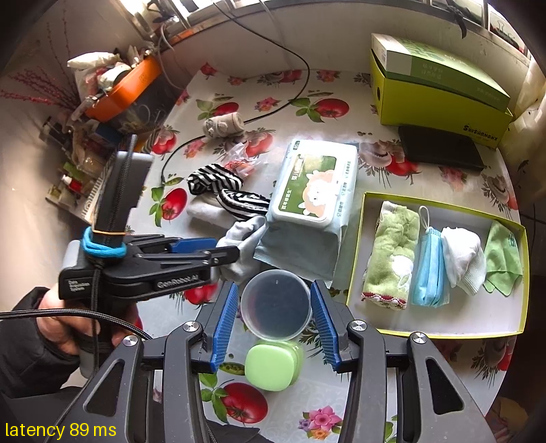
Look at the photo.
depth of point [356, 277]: 22.1 centimetres
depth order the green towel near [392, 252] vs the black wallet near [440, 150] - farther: The black wallet
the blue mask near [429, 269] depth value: 16.9 centimetres
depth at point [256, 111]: 39.5 centimetres
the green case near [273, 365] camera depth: 16.6 centimetres
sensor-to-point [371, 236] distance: 23.3 centimetres
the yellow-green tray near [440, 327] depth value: 16.9 centimetres
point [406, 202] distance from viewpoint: 21.0 centimetres
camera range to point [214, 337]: 7.6 centimetres
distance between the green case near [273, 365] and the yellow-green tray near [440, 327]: 19.7 centimetres
